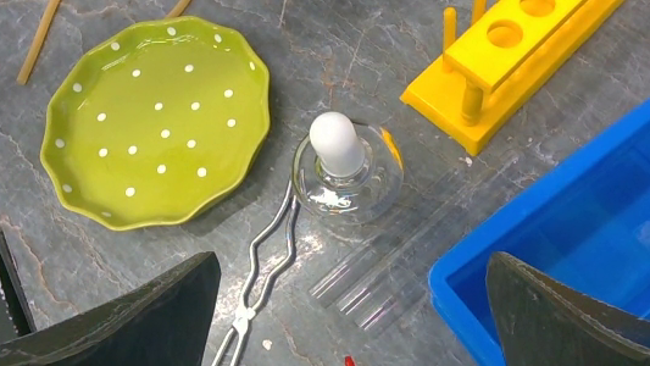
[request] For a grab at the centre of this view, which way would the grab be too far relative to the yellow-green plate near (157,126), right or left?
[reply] Right
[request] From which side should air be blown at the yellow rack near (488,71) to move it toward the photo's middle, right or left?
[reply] Right
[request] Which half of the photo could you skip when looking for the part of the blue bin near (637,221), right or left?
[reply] Left
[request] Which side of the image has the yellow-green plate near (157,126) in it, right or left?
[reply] Left
